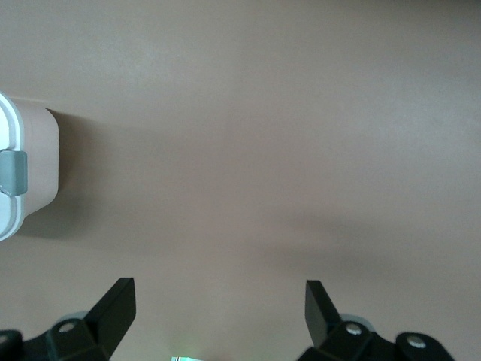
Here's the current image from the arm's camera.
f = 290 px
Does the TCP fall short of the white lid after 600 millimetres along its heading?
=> no
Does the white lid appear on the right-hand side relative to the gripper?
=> no
